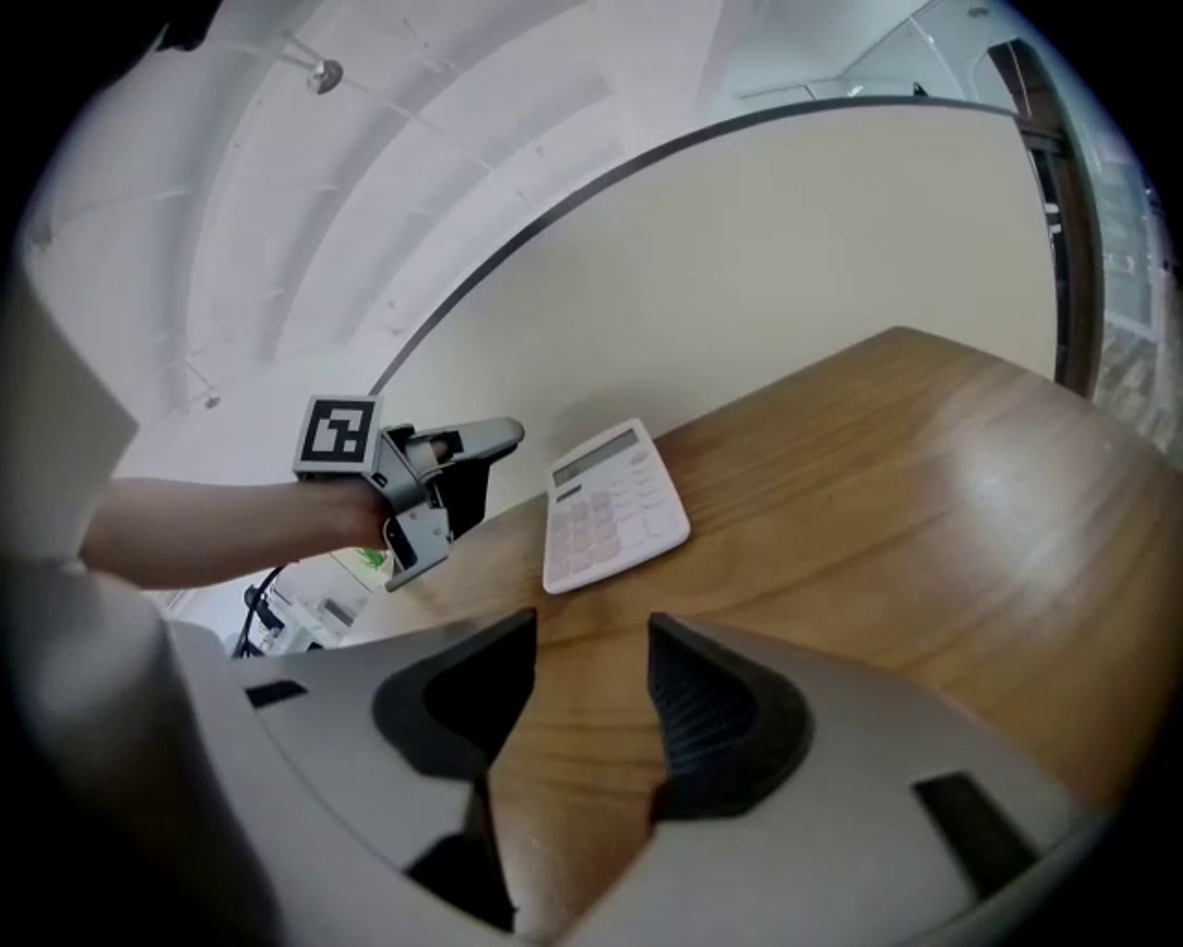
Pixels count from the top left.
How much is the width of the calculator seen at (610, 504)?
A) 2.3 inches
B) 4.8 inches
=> B
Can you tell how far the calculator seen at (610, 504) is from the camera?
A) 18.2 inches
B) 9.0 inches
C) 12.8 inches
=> B
